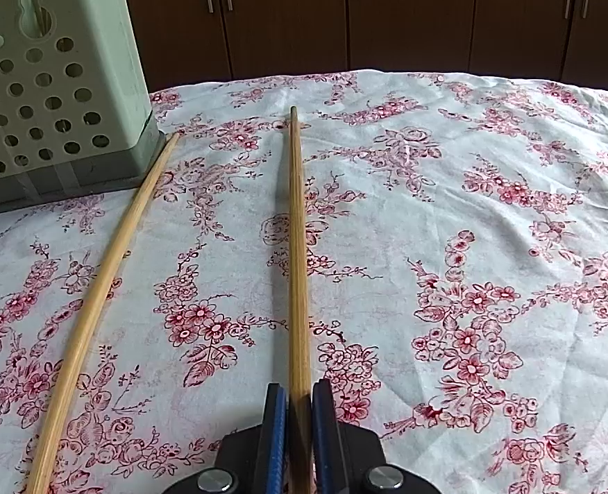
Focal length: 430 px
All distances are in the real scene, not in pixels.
how far point (416, 493) from point (428, 412) 6.0 cm
What distance separates point (184, 220) from the camera? 20.0 cm
Which object has the greater depth, point (25, 87) or point (416, 493)? point (25, 87)
Range to point (428, 412)? 12.3 cm
need distance point (416, 389) to point (184, 220) 13.0 cm
For this image, determine the depth of point (330, 50). 128.1 cm
